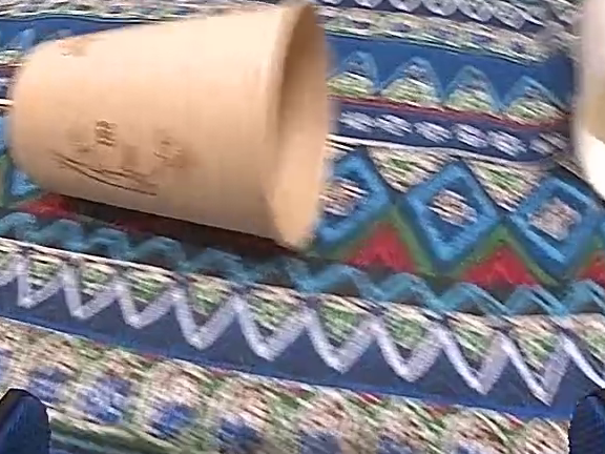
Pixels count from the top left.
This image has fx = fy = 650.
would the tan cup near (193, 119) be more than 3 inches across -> no
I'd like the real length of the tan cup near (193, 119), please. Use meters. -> 0.101 meters
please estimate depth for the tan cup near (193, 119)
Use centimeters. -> 15.8 centimeters
